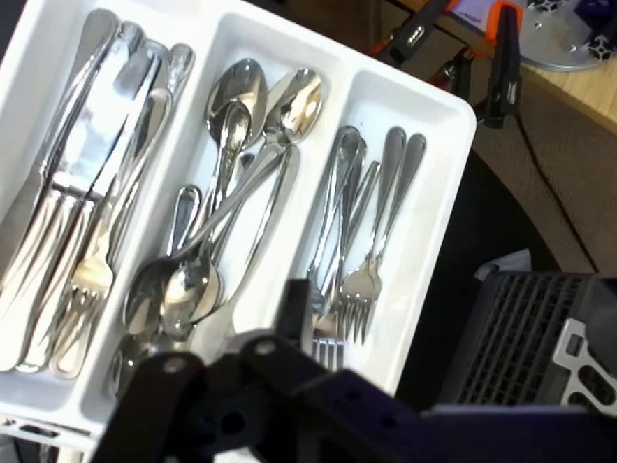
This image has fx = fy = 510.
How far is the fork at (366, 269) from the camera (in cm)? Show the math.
Physical size ≈ 15.5 cm
Edges: (346, 338), (405, 145)
Size in pixels = √((405 - 346)² + (338 - 145)²) = 202 px
Distance from the camera = focal length × physical size / size in pixels = 510 × 15.5 / 202 = 39.1 cm
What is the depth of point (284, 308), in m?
0.138
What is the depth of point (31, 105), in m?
0.311
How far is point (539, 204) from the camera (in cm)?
129.0
